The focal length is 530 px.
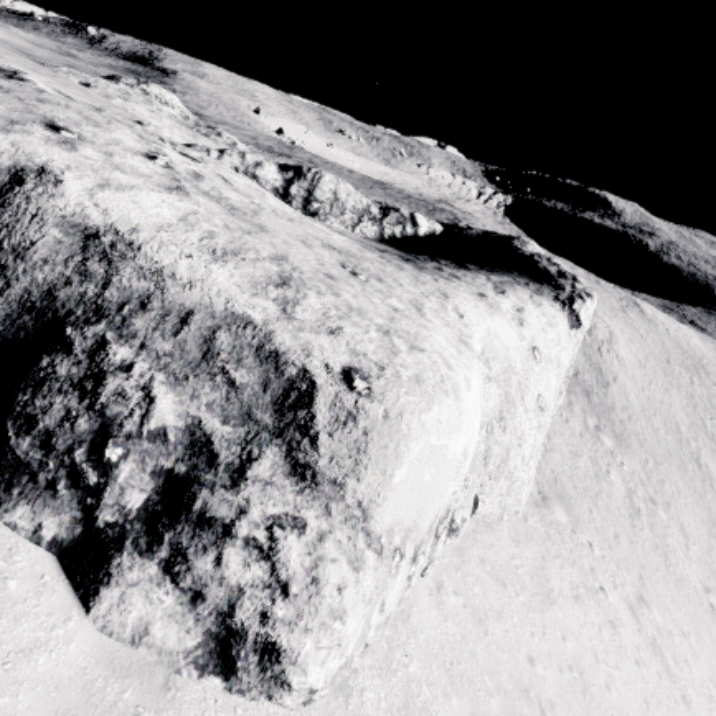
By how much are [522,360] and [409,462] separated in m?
9.03

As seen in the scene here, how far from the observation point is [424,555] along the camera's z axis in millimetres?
8738

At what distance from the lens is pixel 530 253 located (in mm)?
21589

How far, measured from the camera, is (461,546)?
39.2ft

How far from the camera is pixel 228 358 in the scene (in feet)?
21.9

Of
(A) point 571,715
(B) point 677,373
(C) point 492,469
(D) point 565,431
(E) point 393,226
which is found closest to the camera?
(A) point 571,715

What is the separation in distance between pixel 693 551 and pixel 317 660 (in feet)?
93.0

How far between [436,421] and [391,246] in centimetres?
1464

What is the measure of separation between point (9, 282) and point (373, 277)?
6.54 meters

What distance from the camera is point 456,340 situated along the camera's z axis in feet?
36.0

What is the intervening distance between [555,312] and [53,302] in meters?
15.4

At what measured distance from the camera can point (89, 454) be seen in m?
5.78

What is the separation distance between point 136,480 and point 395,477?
3.11 meters

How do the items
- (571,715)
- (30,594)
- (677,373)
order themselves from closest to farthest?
(30,594), (571,715), (677,373)

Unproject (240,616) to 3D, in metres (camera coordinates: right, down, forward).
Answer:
(-1.24, 2.75, 5.67)

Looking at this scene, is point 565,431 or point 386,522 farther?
point 565,431

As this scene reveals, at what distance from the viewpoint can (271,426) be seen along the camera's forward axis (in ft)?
21.5

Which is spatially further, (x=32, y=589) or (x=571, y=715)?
(x=571, y=715)

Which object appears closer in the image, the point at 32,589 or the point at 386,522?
the point at 32,589

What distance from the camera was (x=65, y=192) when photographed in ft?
23.0

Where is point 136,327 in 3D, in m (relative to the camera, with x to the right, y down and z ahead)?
(-2.64, -0.36, 6.52)

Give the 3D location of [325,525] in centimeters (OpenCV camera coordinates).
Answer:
(-37, 201, 634)

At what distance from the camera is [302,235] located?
35.9ft
